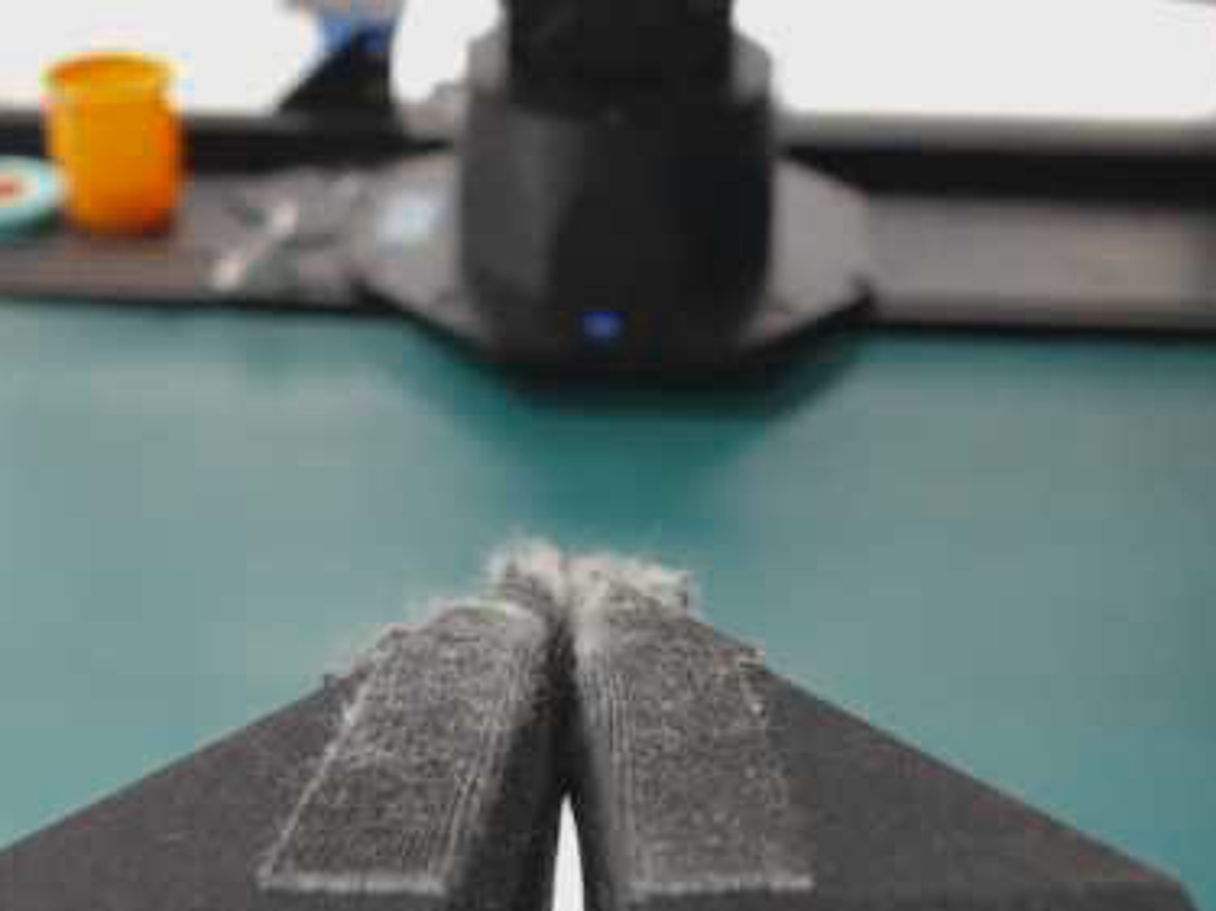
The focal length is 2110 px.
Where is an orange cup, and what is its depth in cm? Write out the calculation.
Location: (115, 144)
Edges: (113, 53), (113, 231)
Apparent size = 231 - 53 = 178 px
True size ≈ 6.9 cm
Distance = focal length × true size / apparent size = 2110 × 6.9 / 178 = 81.8 cm
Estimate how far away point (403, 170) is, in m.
0.816
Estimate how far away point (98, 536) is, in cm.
66.2
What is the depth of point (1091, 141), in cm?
89.0
